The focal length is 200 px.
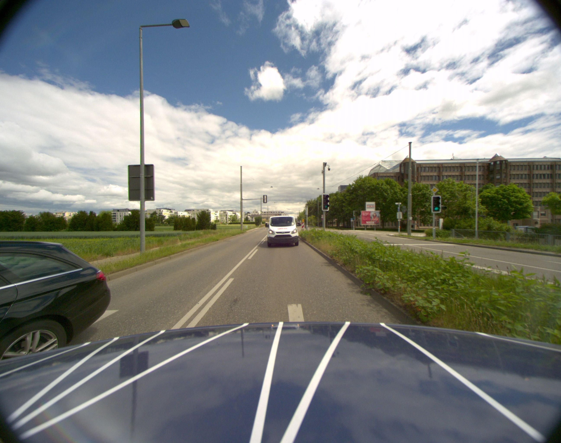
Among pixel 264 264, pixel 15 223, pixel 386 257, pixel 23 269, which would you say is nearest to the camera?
pixel 23 269

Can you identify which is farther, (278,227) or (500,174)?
(500,174)

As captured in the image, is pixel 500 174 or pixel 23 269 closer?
pixel 23 269

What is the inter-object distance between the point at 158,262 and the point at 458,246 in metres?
16.9

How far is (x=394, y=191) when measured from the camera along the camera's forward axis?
44.1 m

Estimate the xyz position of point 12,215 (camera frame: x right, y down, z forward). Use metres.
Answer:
(-63.30, -1.79, 46.30)

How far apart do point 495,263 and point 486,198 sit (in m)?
51.3

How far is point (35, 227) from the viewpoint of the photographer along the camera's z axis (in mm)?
46787

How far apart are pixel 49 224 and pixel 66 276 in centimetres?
6744

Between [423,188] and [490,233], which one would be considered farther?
[423,188]

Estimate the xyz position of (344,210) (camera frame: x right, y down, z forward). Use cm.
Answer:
(1840, -395, 5798)

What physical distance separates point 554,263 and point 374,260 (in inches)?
318

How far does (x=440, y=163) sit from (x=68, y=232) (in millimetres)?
102469

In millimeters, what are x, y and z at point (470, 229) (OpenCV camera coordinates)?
(20892, 634, 21740)

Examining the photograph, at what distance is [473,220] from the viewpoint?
22756mm

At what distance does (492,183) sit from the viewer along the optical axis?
215 ft

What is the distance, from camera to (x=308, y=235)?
49.5ft

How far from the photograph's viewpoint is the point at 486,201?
140 feet

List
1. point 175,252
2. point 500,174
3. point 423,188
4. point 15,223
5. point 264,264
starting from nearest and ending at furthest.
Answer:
point 264,264
point 175,252
point 423,188
point 15,223
point 500,174

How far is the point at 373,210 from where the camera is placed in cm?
4536

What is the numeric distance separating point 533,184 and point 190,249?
106 meters

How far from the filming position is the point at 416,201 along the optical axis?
130 feet

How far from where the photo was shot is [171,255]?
29.7ft
